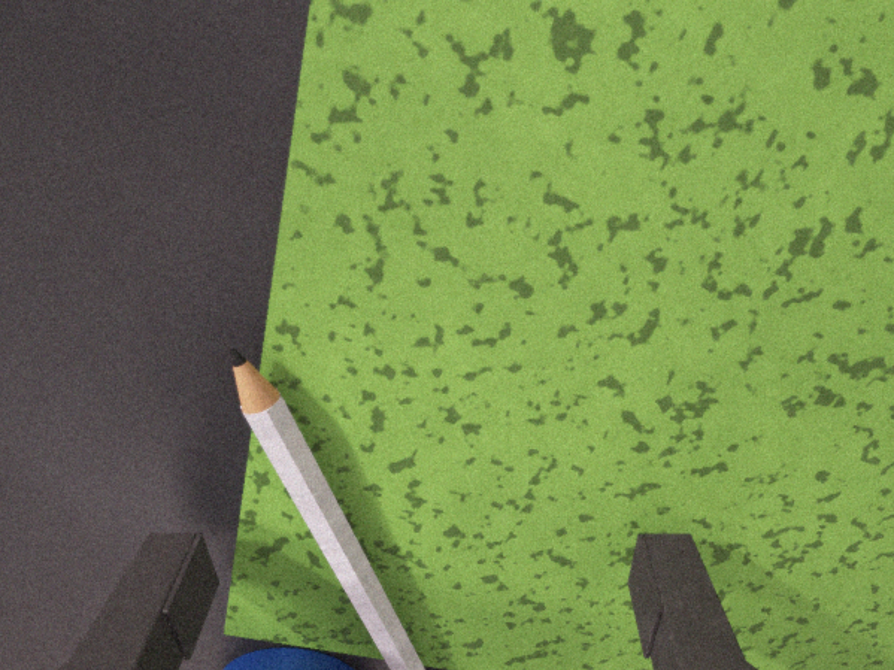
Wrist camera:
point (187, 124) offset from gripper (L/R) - 0.03 meters left
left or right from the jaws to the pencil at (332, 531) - Left
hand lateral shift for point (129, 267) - 0.04 meters left
